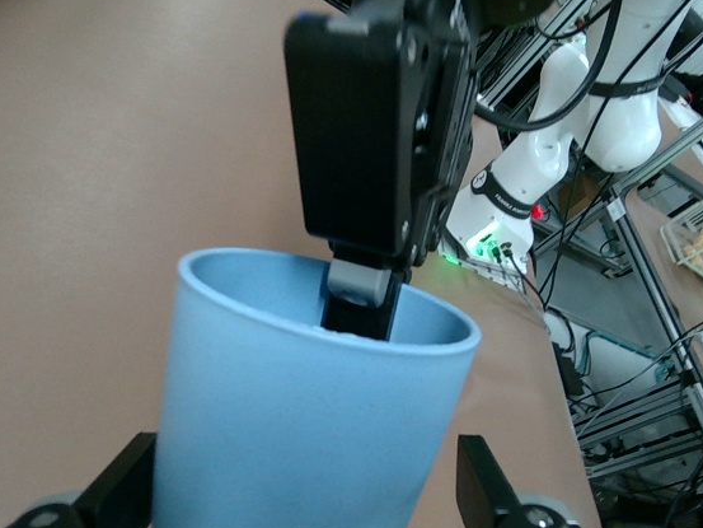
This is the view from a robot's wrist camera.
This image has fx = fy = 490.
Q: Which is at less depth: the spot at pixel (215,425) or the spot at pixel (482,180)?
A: The spot at pixel (215,425)
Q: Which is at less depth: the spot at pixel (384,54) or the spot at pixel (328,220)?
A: The spot at pixel (384,54)
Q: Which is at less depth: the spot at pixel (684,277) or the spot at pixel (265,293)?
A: The spot at pixel (265,293)
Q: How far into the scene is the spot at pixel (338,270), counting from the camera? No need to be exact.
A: Roughly 19 cm
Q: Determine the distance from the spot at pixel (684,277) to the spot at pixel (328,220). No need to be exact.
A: Roughly 187 cm
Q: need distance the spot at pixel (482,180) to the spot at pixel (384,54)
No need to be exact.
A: Roughly 86 cm
